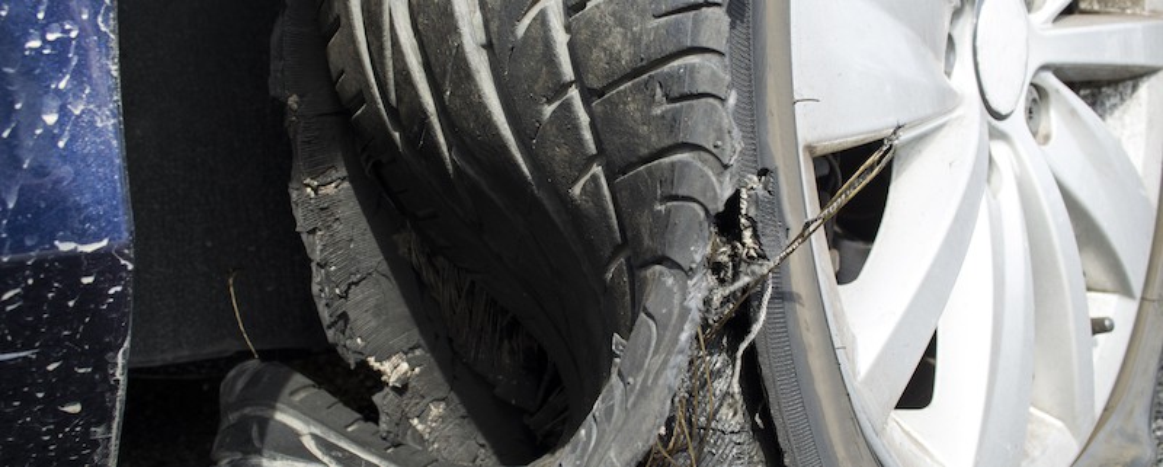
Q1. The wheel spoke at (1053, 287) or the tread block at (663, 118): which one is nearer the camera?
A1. the tread block

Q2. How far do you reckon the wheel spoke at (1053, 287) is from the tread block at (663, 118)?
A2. 32.0 centimetres

